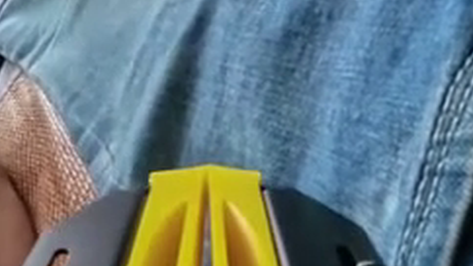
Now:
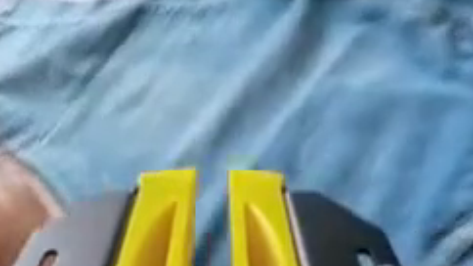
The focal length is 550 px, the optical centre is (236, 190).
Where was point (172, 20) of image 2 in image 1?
out of view
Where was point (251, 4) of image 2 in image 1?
out of view
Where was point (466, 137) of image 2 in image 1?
out of view
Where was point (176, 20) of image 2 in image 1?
out of view
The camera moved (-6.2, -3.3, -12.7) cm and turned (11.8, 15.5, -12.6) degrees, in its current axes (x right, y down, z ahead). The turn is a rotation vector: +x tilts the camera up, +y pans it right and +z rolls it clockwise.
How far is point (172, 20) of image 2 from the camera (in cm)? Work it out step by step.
Same point in image 1: out of view, so can't triangulate
Depth by eye ≈ 55.9 cm
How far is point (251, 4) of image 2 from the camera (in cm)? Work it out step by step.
Same point in image 1: out of view, so can't triangulate
Depth by eye ≈ 49.4 cm
